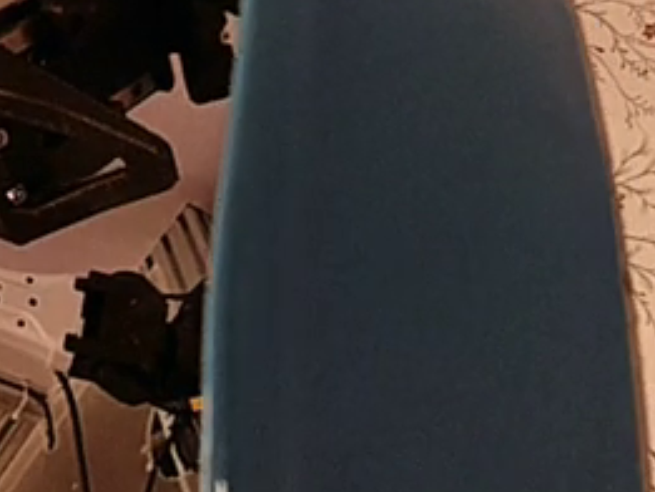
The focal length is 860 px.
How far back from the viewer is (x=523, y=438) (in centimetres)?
5.7

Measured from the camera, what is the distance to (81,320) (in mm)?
604

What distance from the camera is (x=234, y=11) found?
12.22 inches

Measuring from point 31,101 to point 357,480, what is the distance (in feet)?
0.731

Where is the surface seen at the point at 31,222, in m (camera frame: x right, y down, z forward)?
(-0.099, -0.006, 0.276)

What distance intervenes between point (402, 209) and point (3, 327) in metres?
0.580

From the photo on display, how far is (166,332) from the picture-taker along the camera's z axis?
66.9cm

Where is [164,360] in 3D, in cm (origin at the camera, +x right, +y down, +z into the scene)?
(-12.7, 8.9, 65.7)

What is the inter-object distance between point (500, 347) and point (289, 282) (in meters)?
0.016

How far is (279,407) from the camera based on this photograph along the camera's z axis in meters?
0.050

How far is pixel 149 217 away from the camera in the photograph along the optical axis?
87.8cm

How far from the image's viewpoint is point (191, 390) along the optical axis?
67.0 centimetres

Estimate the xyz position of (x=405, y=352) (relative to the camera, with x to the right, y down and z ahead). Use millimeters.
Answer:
(5, 7, 55)

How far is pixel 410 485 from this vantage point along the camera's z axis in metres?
0.053

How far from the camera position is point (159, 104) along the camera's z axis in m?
0.794
